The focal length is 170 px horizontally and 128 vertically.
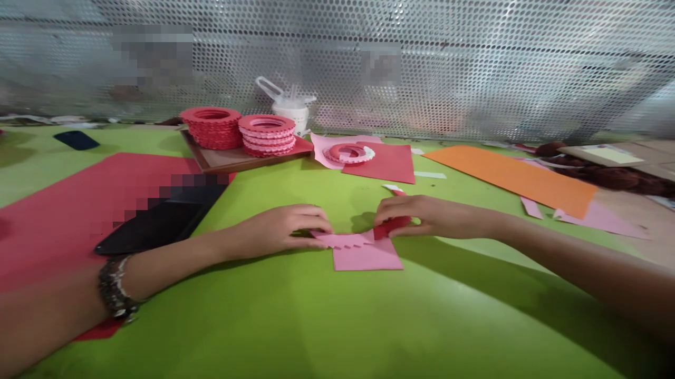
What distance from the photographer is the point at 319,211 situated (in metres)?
0.206

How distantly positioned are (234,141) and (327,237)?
1.174 feet

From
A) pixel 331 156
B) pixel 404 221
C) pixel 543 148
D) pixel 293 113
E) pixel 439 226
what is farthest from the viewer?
pixel 543 148

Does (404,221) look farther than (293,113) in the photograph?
No

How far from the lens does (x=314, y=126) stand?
558 mm

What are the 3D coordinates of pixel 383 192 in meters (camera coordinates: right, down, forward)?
(0.094, 0.008, 0.305)

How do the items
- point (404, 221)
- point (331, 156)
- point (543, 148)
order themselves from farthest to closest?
point (543, 148), point (331, 156), point (404, 221)

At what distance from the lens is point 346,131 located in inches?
22.34

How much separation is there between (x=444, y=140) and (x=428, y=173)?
31.9cm

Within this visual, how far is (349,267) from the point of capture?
180 millimetres

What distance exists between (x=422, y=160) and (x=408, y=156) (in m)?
0.036

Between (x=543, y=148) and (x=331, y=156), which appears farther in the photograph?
(x=543, y=148)

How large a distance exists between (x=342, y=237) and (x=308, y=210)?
0.207 feet

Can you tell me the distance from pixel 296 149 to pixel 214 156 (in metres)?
0.179

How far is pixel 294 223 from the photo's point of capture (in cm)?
17.4

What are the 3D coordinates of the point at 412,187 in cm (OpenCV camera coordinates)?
(15.7, -0.4, 32.6)

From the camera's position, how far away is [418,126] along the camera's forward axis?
565 mm

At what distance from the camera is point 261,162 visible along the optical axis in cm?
35.2

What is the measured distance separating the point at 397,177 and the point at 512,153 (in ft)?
1.515

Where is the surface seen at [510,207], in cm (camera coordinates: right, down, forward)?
(31.2, 4.3, 29.2)

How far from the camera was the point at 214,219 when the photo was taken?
232mm

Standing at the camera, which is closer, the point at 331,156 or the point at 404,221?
the point at 404,221

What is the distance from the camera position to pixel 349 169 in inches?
14.32
